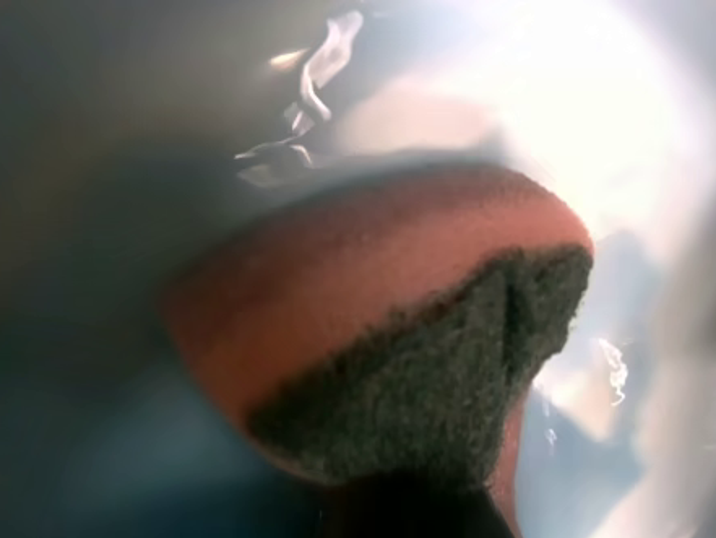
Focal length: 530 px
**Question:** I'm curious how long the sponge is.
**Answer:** around 6.8 centimeters

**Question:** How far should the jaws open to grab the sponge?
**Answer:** around 4.6 centimeters

